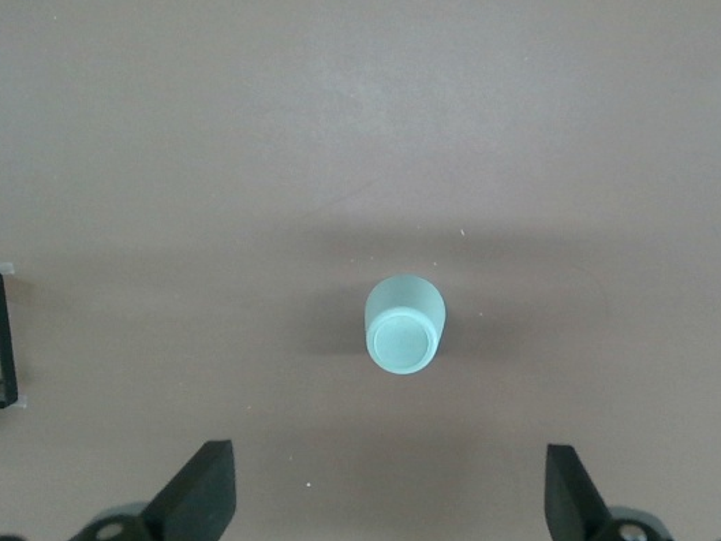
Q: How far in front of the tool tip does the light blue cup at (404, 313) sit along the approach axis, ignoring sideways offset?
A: Around 25.1 centimetres.
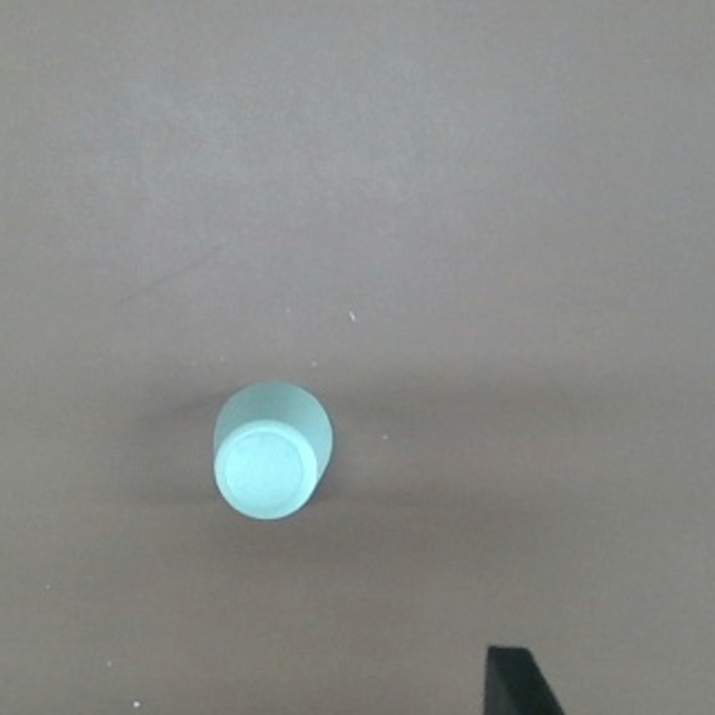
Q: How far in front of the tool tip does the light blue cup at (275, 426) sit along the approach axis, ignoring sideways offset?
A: Around 30.6 centimetres.
